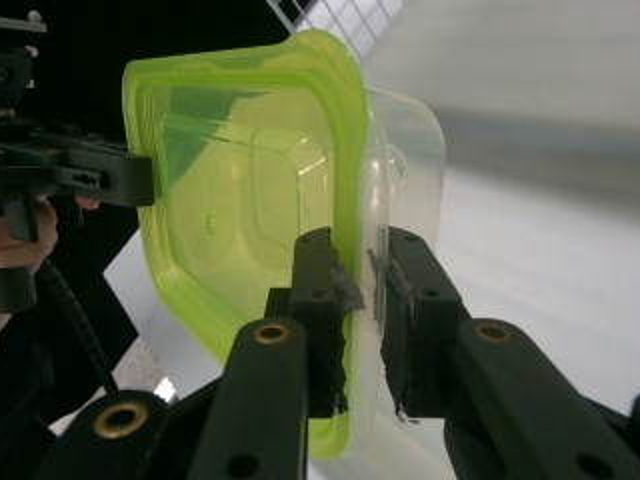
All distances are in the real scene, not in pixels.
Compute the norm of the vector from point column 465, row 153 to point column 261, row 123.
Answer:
7.0 inches
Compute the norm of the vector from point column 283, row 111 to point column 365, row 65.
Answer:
10.8 inches
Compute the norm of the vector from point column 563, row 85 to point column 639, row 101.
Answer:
1.8 inches
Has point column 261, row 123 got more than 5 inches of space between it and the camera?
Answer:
yes
